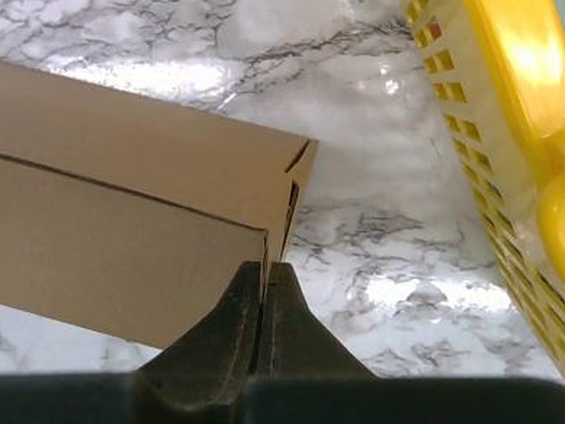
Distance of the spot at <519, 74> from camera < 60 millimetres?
no

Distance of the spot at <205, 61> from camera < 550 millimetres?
yes

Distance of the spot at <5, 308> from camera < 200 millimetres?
no

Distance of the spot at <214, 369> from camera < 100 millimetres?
yes

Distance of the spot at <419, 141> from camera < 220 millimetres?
no

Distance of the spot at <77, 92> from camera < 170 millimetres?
no

